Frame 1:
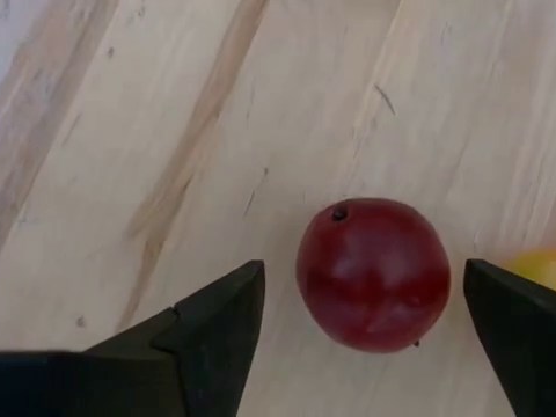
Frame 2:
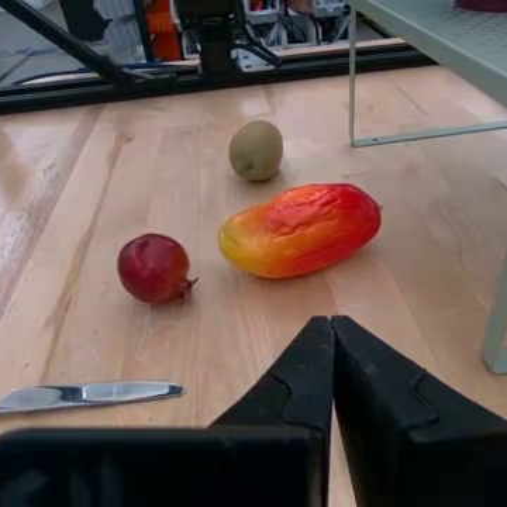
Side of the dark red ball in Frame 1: right.
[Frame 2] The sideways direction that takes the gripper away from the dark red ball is right.
